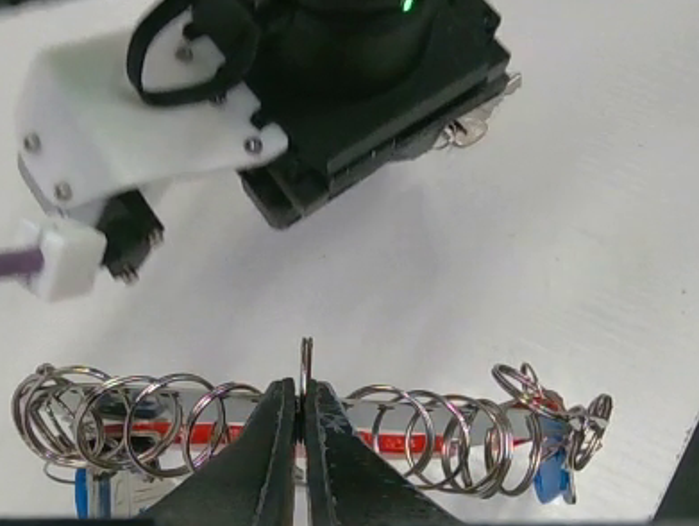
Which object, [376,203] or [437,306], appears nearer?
[437,306]

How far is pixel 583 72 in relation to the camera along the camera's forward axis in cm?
36.5

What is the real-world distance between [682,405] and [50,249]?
0.25 m

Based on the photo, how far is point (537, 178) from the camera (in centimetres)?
34.1

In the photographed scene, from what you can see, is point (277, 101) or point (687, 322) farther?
point (687, 322)

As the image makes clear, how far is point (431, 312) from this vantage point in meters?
0.32

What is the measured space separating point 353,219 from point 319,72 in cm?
14.6

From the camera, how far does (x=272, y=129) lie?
0.21m

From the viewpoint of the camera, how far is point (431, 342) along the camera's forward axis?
1.021 feet

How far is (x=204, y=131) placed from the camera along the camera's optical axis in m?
0.20

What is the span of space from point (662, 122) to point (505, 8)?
104 millimetres

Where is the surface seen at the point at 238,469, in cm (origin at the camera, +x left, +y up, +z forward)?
(1.5, -2.8, 9.3)

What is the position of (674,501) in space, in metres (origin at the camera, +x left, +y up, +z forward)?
(-0.127, -0.093, 0.273)

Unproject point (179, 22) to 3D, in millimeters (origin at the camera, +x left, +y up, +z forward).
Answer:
(51, 71, 212)

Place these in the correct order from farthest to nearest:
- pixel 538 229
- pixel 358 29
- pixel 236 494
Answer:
pixel 538 229
pixel 358 29
pixel 236 494

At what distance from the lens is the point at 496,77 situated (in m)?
0.24

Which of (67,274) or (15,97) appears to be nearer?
(67,274)

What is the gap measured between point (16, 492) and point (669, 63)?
372 mm

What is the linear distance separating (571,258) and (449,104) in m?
0.11

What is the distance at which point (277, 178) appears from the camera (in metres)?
0.21

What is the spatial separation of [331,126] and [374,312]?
128 mm

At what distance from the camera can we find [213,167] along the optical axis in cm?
19.9

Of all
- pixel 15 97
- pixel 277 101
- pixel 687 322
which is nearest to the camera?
pixel 277 101
